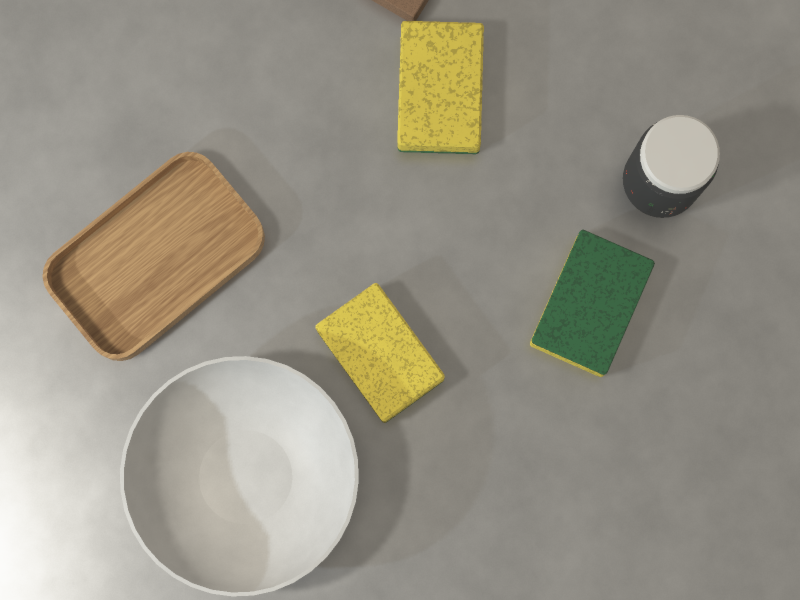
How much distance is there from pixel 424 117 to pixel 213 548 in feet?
1.272

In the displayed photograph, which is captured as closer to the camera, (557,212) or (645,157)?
(645,157)

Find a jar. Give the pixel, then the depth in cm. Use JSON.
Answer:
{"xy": [671, 166], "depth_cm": 128.2}

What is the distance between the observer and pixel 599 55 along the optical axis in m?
1.404

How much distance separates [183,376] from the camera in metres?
1.316

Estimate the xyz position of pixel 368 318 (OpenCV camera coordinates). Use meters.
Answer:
(-0.025, 0.015, 1.347)

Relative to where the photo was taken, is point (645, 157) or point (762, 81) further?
point (762, 81)

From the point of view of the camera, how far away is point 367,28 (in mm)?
1409

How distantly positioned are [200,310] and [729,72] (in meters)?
0.483

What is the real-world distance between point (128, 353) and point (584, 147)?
1.351ft

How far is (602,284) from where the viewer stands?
1350mm

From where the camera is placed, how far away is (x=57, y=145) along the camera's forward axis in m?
1.397

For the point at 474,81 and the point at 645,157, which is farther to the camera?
the point at 474,81

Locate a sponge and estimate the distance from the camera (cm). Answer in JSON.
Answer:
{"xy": [592, 303], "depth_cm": 134.8}

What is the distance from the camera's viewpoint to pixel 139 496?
4.339ft

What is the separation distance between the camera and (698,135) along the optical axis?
128.5cm

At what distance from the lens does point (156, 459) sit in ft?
4.398

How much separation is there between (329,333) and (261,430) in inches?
3.85

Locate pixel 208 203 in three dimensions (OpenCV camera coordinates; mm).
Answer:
(-158, -80, 1386)
